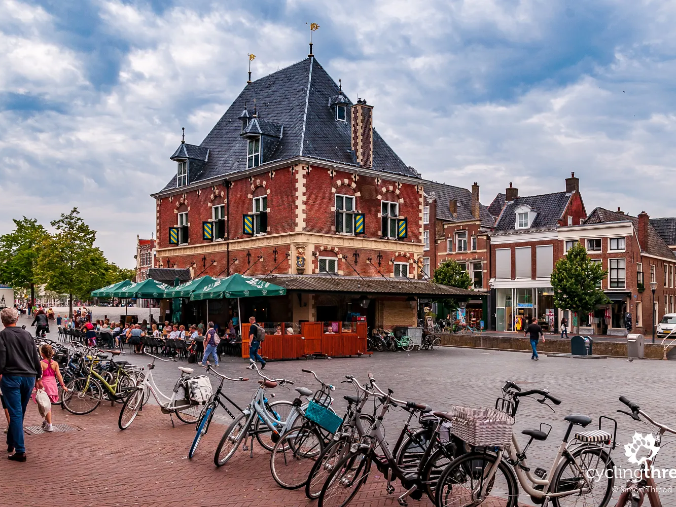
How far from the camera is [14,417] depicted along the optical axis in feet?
24.5

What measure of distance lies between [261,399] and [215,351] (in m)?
11.6

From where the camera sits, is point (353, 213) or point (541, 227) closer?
point (353, 213)

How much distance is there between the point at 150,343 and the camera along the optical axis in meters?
22.1

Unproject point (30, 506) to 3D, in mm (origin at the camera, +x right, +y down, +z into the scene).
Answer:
(-2758, 2273, 5857)

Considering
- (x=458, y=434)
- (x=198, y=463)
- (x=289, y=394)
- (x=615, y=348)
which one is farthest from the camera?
(x=615, y=348)

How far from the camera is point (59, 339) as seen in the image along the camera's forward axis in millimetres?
27968

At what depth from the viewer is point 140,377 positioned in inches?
404

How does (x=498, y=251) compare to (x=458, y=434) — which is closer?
(x=458, y=434)

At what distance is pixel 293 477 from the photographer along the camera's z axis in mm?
6676

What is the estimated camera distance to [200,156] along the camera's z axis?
34285mm

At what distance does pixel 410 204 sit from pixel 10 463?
1035 inches

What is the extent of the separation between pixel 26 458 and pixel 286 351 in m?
14.9

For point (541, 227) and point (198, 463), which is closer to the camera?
point (198, 463)

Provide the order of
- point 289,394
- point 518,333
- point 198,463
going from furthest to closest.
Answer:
point 518,333 > point 289,394 > point 198,463

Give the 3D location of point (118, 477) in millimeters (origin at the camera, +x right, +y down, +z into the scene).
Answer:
(-2301, 2351, 6830)

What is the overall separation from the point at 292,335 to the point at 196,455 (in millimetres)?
14525

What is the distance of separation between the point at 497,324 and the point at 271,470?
144 feet

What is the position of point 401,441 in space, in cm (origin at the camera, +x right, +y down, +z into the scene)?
(63, 187, 643)

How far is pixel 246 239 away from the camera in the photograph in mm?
30461

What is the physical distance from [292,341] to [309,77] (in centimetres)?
1513

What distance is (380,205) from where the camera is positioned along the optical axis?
101 feet

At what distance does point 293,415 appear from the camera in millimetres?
7157
